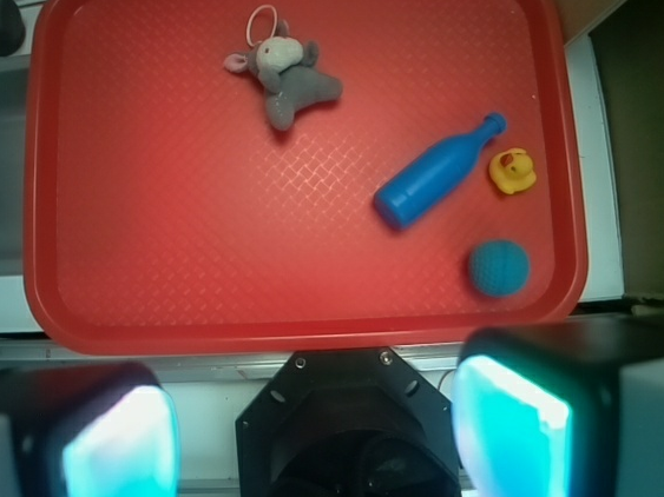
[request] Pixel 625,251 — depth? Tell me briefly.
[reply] 12.1 in or so.
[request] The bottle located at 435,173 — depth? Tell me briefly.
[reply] 10.8 in or so.
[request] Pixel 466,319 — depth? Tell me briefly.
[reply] 11.1 in or so.
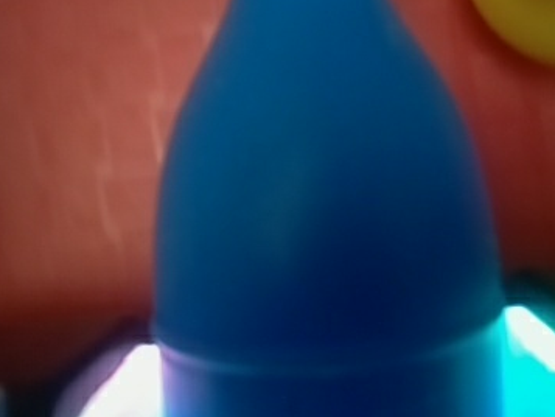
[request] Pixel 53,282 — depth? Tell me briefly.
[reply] 3.0 in or so.
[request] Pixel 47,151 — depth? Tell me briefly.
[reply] 2.9 in or so.
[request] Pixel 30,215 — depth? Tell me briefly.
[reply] 2.9 in or so.
